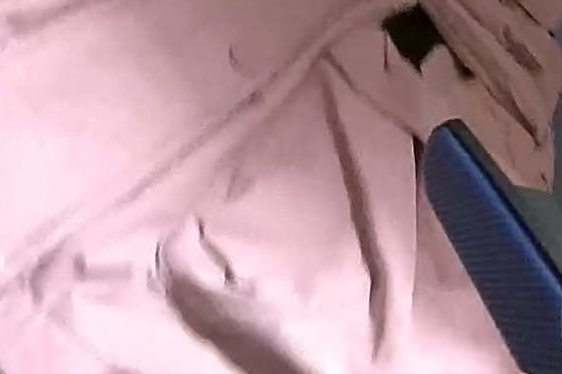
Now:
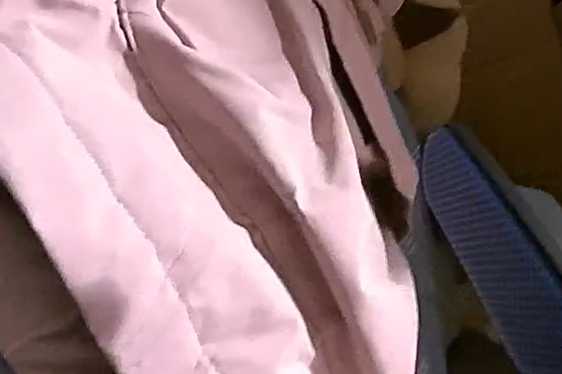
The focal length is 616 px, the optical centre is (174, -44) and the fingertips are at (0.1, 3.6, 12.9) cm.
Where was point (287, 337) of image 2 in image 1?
out of view
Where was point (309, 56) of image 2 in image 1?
[371, 215]
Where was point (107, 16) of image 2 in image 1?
[144, 266]
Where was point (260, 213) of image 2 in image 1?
out of view
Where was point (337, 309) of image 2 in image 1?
out of view
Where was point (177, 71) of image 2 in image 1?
[206, 305]
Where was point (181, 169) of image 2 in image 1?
out of view
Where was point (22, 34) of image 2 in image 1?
[66, 304]
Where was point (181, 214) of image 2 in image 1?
out of view
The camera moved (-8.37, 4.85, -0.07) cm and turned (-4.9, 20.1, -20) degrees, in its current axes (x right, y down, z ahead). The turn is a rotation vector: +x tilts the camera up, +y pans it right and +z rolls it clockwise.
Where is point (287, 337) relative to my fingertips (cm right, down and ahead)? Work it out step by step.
Same point in image 1: out of view, so can't triangulate
Depth by eye ≈ 14.0 cm
Right of the camera ≈ 3.1 cm
Down from the camera ≈ 10.2 cm
From the fingertips = (right, down, depth) - fingertips = (3.1, 10.2, 14.0) - (0.1, 3.6, 12.9) = (3.0, 6.6, 1.1) cm
Between the fingers? no
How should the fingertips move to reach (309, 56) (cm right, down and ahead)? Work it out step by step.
Same point in image 1: (371, 215)
Lens distortion: noticeable, but triangulation still works here
Without the rotation = (371, 215) rotated by (4.9, -20.1, 20) degrees = (65, 162)
Parallax in x = 65 - 309 = -244 px
Pixels from centre = 65 - 174 = -109 px
Depth = (focal length · move right - pixels from centre · move ahead) / parallax = (616 · (-8.37) - (-109) · (-0.07)) / (-244) = (-5155.92 - 7.63) / (-244) = -5163.55 / (-244) = 21.2 cm
Right of the camera ≈ 4.8 cm
Down from the camera ≈ 3.5 cm
From the fingertips = (right, down, depth) - fingertips = (4.8, 3.5, 21.2) - (0.1, 3.6, 12.9) = (4.7, -0.1, 8.3) cm
Between the fingers? no
